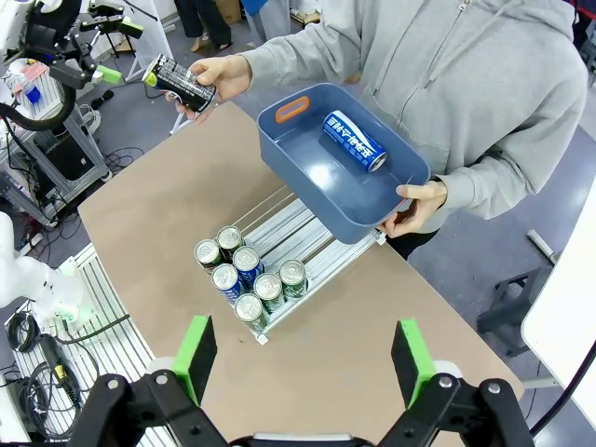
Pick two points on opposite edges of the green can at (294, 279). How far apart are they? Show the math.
Actual size ≈ 4.5 cm
Edge pixels: (282, 282), (305, 277)
Apparent size = √((305 - 282)² + (282 - 277)²) = 24 px
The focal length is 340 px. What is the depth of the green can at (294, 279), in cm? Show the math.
Depth = focal length × actual size / apparent size = 340 × 4.5 / 24 = 63.8 cm
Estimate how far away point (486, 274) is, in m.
1.67
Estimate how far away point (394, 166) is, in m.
0.62
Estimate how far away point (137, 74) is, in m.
2.39
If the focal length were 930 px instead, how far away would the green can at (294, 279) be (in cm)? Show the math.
Depth = focal length × actual size / apparent size = 930 × 4.5 / 24 = 174.4 cm
